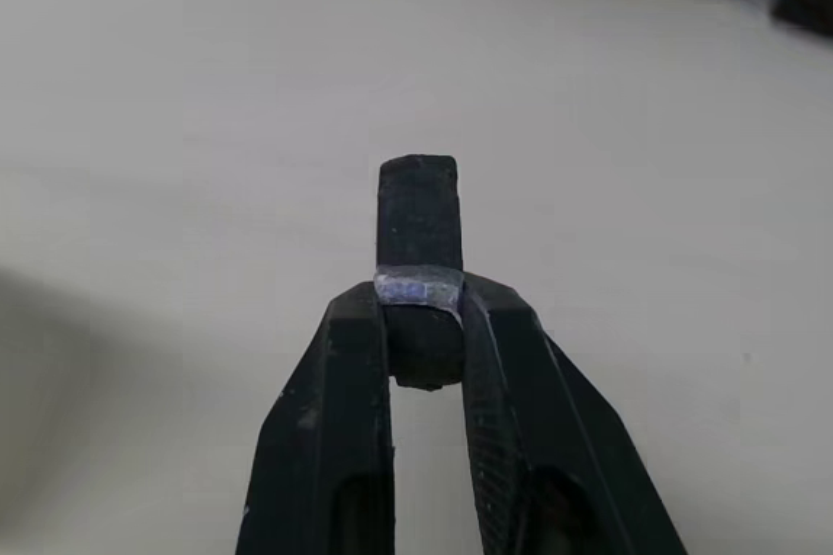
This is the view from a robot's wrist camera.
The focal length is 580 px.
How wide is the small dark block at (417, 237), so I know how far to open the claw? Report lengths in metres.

Looks like 0.014 metres.

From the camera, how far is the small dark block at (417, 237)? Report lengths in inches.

I'd estimate 3.8 inches.

